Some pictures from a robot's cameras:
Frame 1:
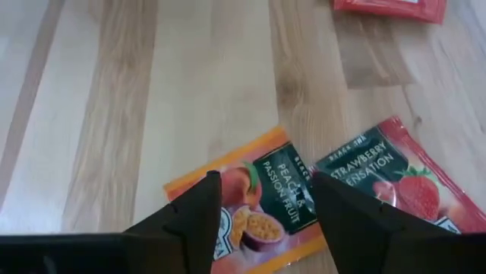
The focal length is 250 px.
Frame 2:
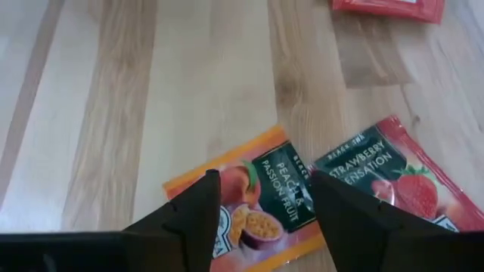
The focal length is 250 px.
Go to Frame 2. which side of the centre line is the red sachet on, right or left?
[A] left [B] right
B

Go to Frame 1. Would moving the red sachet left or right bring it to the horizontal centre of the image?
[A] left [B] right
A

